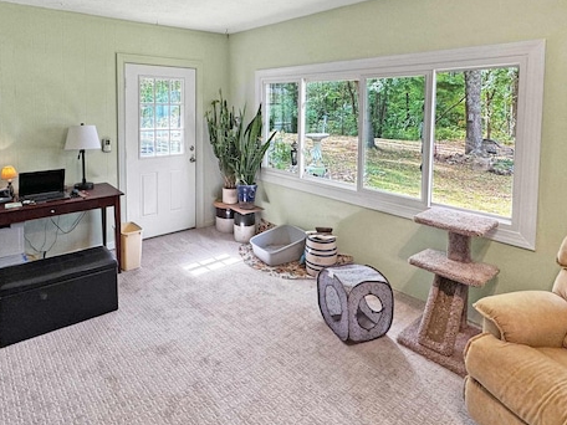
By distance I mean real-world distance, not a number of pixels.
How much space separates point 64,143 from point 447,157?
3.39 meters

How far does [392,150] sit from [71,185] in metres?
3.00

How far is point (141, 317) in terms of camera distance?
10.5 ft

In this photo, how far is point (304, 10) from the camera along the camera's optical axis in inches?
165

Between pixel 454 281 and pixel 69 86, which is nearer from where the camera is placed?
pixel 454 281

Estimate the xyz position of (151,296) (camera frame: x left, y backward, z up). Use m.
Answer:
(1.08, -3.55, -0.68)

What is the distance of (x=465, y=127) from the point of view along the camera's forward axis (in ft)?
11.0

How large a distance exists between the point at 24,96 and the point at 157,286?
82.1 inches

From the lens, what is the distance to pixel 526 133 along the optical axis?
296cm

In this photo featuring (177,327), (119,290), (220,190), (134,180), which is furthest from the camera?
(220,190)

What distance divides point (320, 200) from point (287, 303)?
1.33 meters

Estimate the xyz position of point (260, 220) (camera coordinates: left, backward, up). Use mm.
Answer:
(281, -5252, -95)

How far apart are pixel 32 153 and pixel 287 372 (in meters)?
3.06

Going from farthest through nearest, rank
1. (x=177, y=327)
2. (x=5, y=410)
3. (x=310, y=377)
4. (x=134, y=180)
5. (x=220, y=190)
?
(x=220, y=190), (x=134, y=180), (x=177, y=327), (x=310, y=377), (x=5, y=410)

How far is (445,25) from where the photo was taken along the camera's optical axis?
3.29 metres

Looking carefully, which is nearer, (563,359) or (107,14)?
(563,359)

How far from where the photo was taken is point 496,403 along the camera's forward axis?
6.63 feet

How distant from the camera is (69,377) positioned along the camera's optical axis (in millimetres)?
2442

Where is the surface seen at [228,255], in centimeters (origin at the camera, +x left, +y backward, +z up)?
(58, -458, -44)

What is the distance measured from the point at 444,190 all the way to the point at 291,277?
1.47m

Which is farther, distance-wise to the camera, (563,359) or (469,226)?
(469,226)

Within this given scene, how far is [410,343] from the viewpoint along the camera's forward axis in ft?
9.67

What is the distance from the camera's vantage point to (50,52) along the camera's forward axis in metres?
3.92
